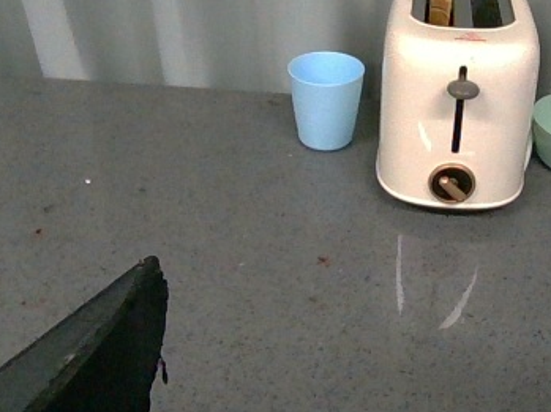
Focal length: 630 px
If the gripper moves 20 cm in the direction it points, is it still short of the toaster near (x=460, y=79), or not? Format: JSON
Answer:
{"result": true}
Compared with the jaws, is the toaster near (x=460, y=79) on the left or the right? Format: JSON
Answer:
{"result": "right"}
